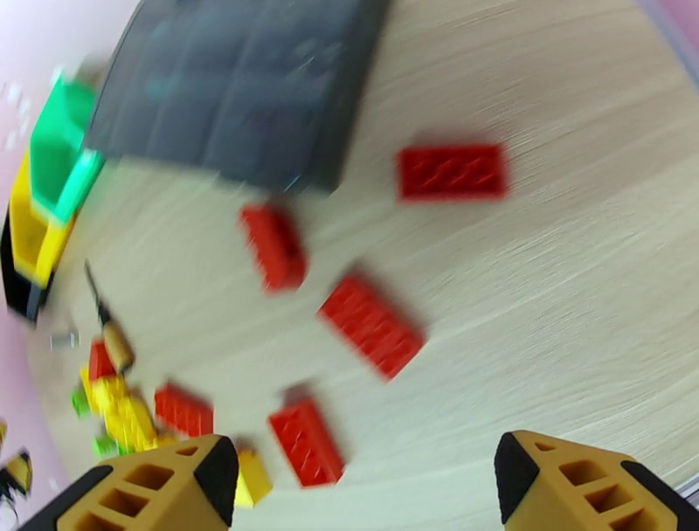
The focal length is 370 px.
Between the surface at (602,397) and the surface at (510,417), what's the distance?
6.6 cm.
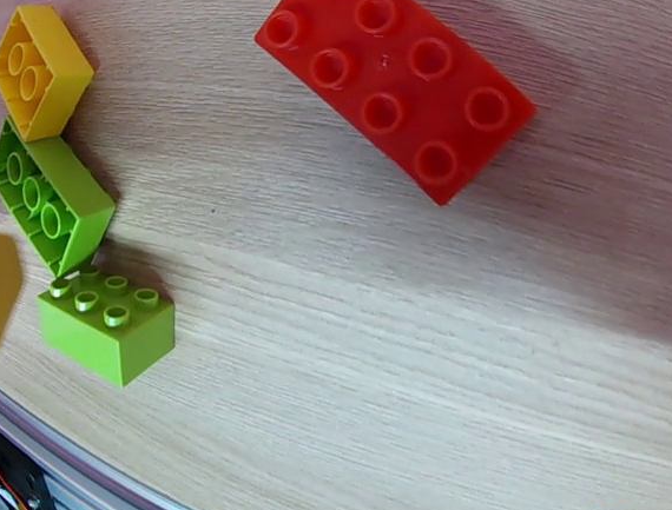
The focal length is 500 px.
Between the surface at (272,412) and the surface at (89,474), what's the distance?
17.4 cm.
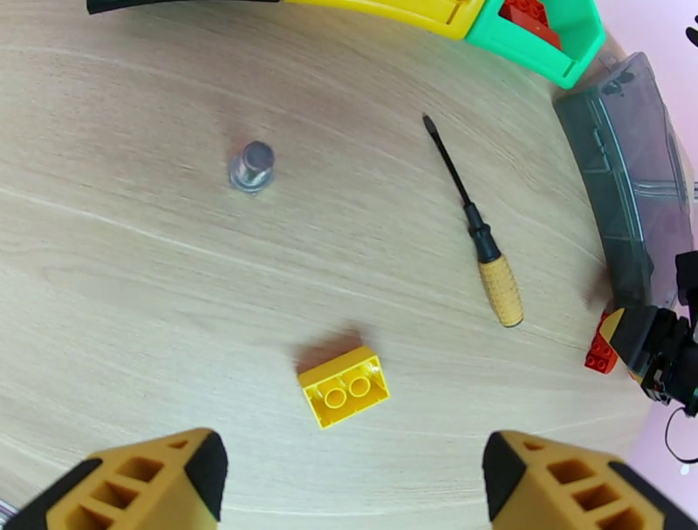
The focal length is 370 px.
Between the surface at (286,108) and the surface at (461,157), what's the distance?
12.3 cm.
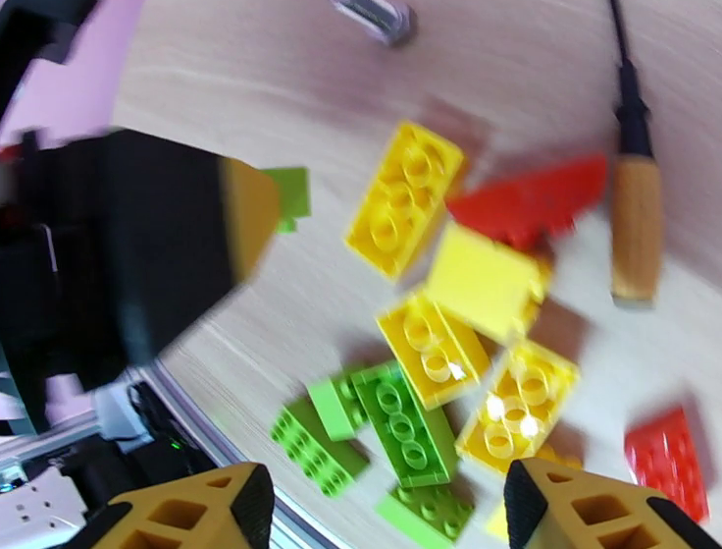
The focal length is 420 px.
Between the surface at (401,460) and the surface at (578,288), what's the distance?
12.2 cm.
